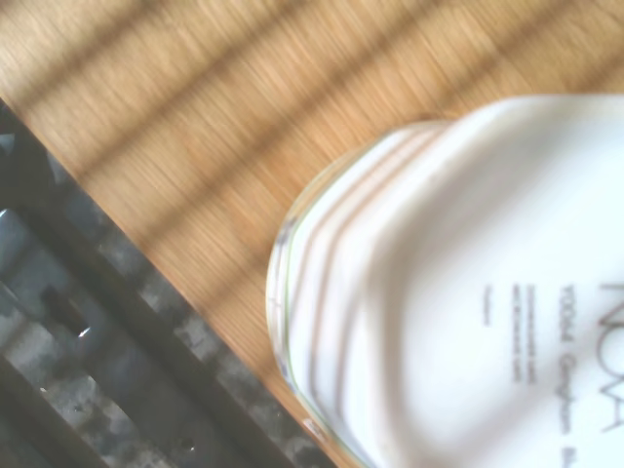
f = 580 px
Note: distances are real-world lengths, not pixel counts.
(1) How far is the spot at pixel (105, 308) located from the spot at pixel (13, 51)?
Solution: 9.1 centimeters.
(2) How far is the spot at pixel (281, 212) located from the spot at pixel (102, 317)?
Solution: 9.1 centimeters.
(3) How far is the spot at pixel (255, 257) located from the spot at pixel (2, 51)?
Solution: 7.2 centimeters.
(4) Is it more than 10 centimeters from the camera to the spot at pixel (13, 51)?
Solution: Yes.
(5) For the spot at pixel (2, 51) and the spot at pixel (102, 317), which is farther from the camera?
Solution: The spot at pixel (102, 317).
(6) Give me the range from the camera to the spot at pixel (605, 86).
Solution: 14.4 centimeters.
(7) Which is the more distant of the spot at pixel (281, 212) and the spot at pixel (105, 308)?
Solution: The spot at pixel (105, 308).
